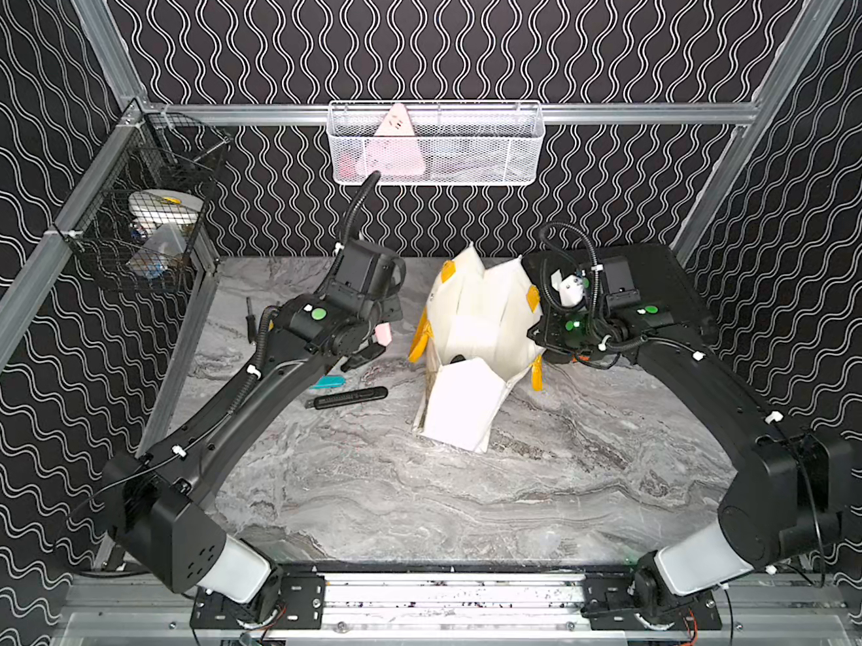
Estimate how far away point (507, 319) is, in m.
1.07
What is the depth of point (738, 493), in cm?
46.7
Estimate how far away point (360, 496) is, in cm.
86.9
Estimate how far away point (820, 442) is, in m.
0.45
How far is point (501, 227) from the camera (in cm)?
120.0
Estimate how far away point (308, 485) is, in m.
0.88
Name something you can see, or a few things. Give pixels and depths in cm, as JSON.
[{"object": "pink triangular card", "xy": [388, 151], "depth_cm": 88.1}]
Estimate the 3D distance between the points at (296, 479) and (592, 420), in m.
0.58
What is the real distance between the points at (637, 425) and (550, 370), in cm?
19.6
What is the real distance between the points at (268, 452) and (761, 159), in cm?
111.5
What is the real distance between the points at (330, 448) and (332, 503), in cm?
10.0
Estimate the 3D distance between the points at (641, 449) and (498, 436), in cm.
27.1
